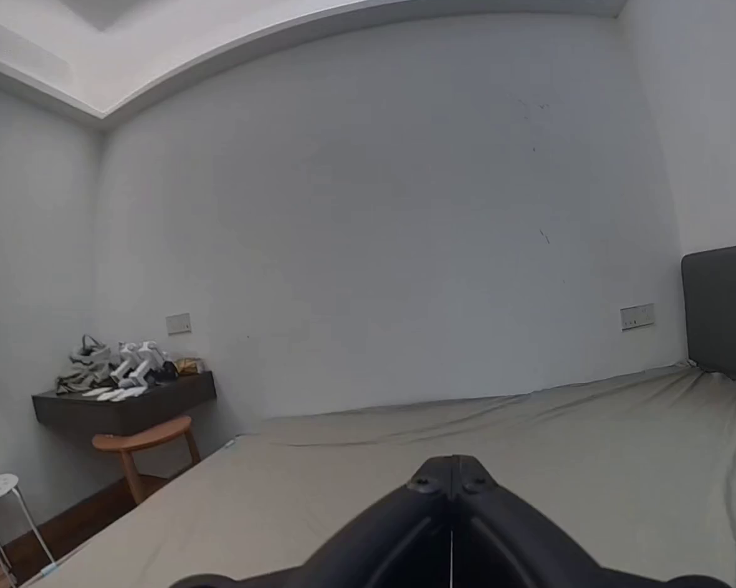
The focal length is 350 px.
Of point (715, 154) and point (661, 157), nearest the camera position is point (715, 154).
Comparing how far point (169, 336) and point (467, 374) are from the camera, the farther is point (169, 336).
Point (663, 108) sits 3.5 feet from the camera.
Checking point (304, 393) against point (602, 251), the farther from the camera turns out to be point (304, 393).
